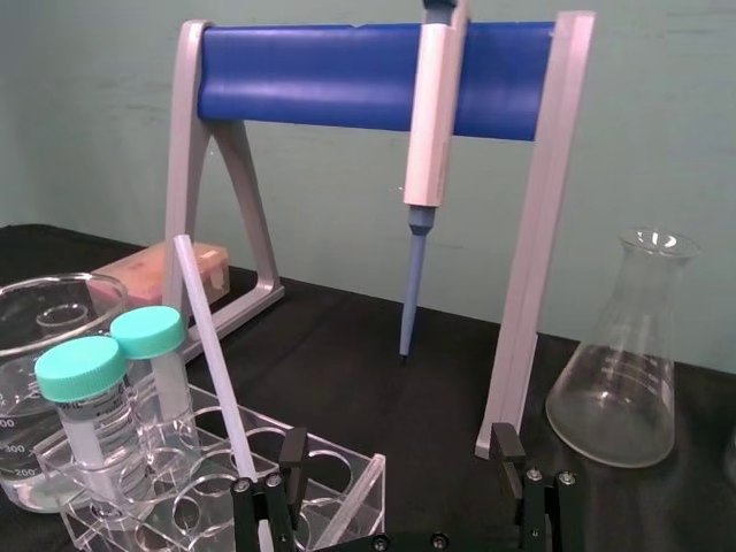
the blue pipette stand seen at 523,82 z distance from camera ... 0.270 m
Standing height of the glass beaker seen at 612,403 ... 0.152 m
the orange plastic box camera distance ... 0.456 m
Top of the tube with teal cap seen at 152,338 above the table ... 0.128 m
